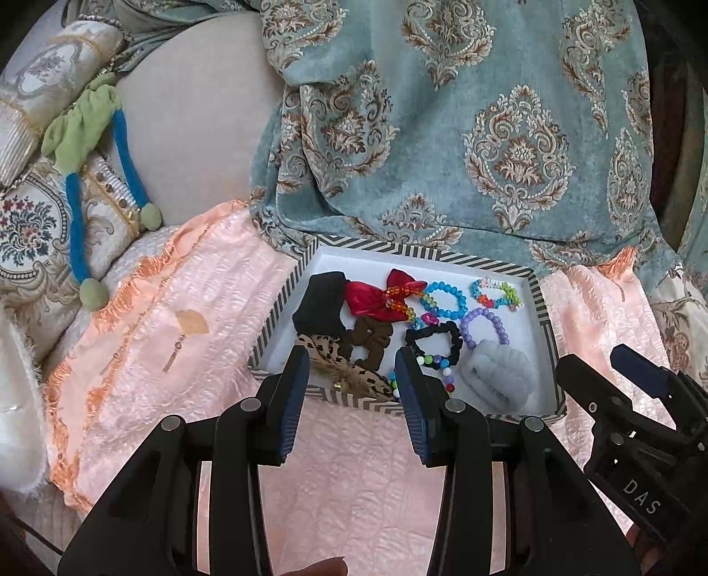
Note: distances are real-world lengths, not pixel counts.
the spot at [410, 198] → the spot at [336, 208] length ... 0.126 meters
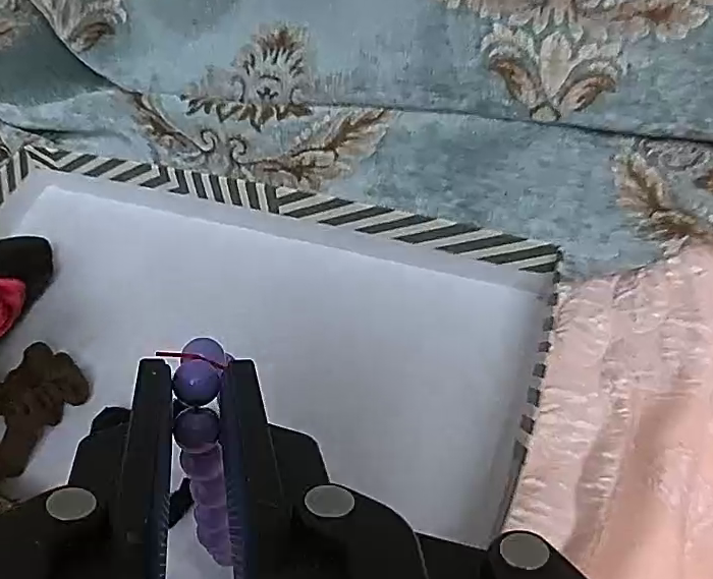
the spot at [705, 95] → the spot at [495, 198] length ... 0.140 meters
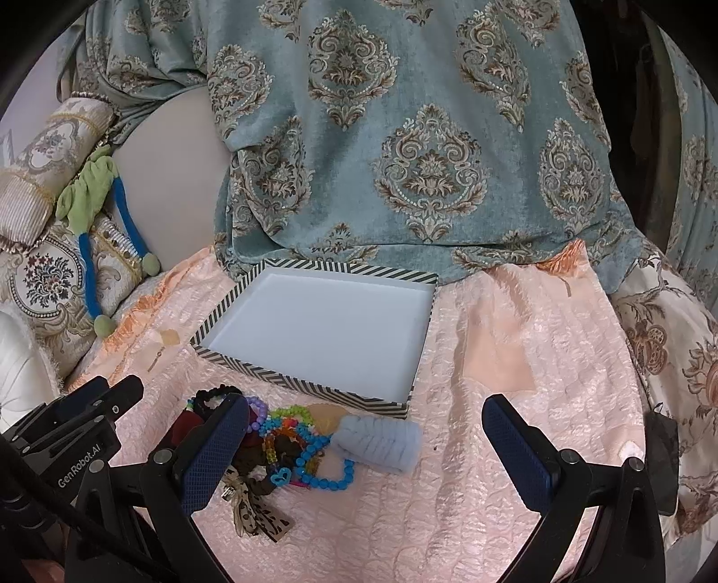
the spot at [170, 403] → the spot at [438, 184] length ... 0.556 meters
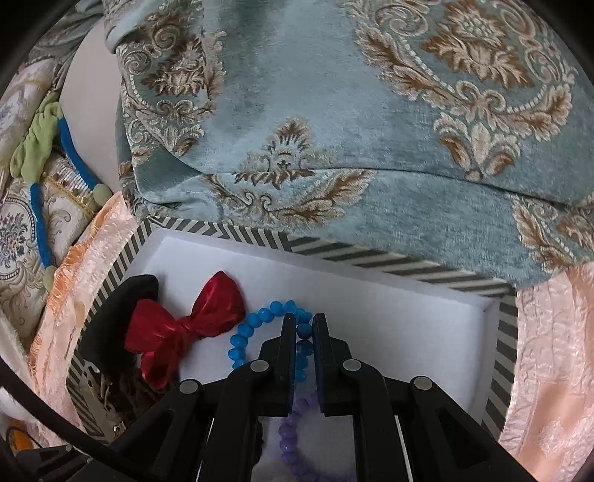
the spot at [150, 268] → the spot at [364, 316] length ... 0.219 meters
